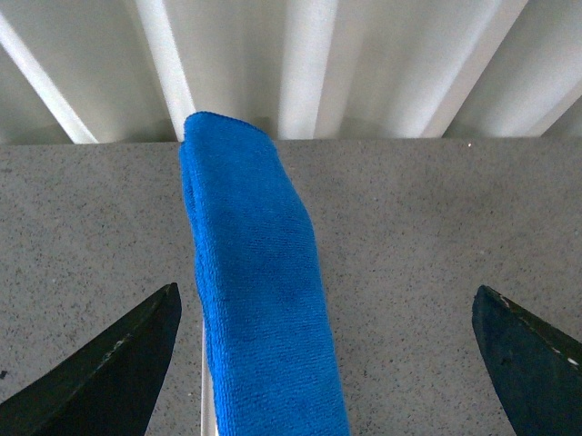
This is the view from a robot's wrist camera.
| claw alignment to the bright blue microfibre towel at 269,349 | Left 22mm, down 109mm. |
| the bright blue microfibre towel at 269,349 approach depth from the gripper tips | 77mm. |
